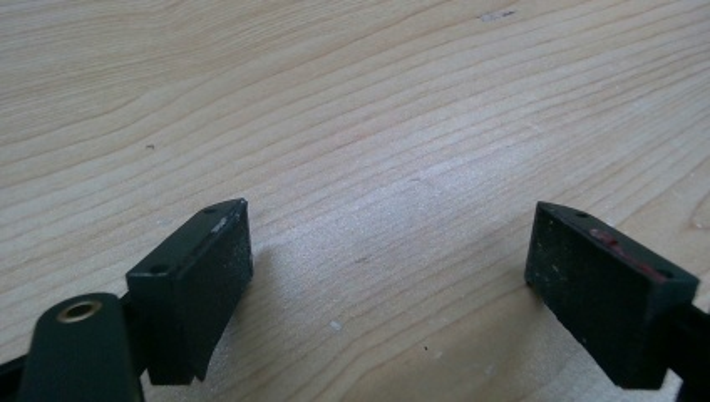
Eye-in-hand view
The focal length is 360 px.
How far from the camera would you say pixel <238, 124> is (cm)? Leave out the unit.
12.9
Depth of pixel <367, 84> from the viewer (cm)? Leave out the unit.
13.8
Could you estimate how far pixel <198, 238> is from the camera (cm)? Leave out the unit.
7.1
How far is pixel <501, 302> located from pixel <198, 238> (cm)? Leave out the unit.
8.1
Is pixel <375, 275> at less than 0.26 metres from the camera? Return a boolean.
true
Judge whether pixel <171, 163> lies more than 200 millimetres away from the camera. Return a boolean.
false
